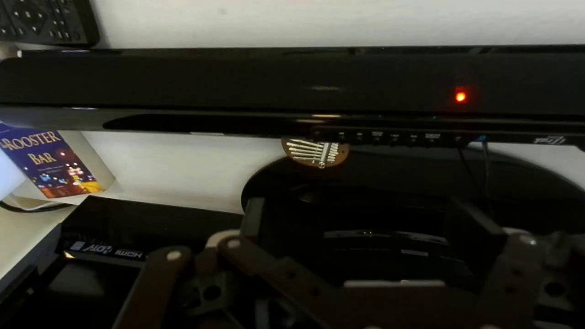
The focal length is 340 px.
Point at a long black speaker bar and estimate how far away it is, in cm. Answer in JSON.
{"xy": [419, 96], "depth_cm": 23.9}
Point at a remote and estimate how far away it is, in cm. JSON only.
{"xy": [43, 22], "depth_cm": 30.7}
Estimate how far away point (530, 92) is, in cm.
22.8
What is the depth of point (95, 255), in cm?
33.7
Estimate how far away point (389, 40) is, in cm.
28.5
